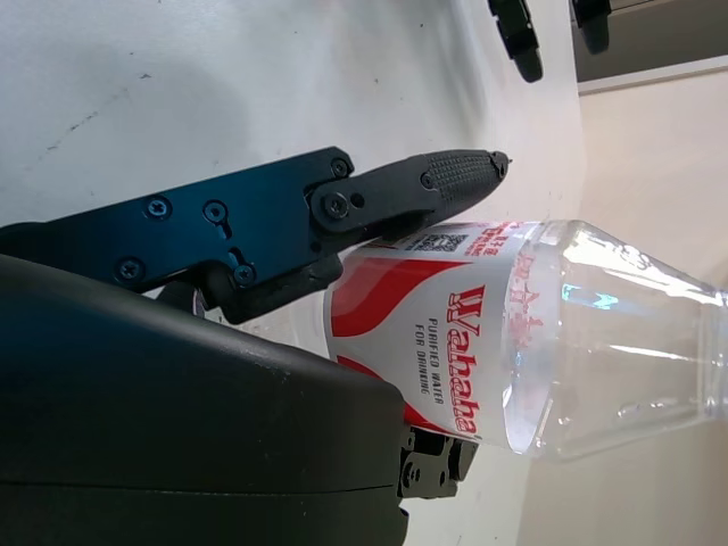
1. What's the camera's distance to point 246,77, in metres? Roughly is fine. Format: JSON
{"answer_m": 0.17}
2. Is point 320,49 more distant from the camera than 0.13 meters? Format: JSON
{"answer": true}
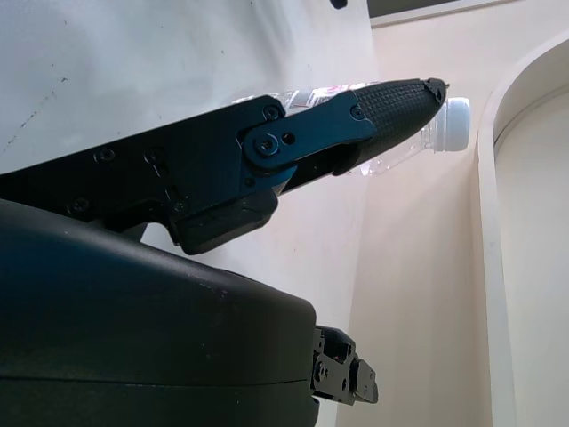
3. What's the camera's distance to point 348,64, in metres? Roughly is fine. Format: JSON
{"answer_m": 0.57}
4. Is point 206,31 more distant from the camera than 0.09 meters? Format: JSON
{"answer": true}
